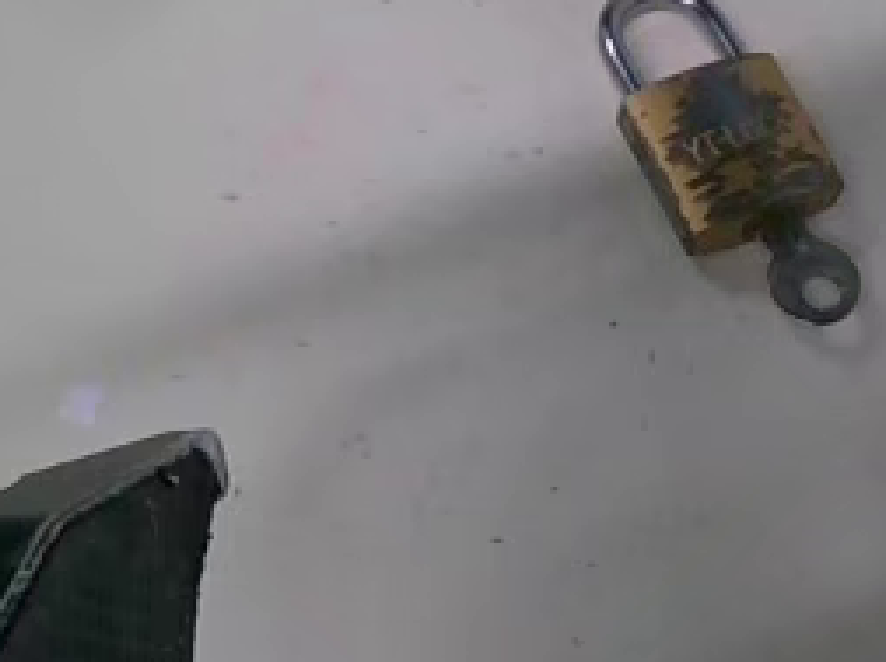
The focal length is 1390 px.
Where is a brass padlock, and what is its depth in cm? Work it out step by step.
Location: (726, 145)
Edge pixels: (657, 195), (808, 113)
Size in the image = sqrt((808 - 657)**2 + (195 - 113)**2) = 172 px
Physical size ~ 2.1 cm
Depth = focal length * physical size / size in the image = 1390 * 2.1 / 172 = 17.0 cm
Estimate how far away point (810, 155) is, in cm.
16.6
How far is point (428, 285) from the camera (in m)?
0.172
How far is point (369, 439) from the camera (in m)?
0.164
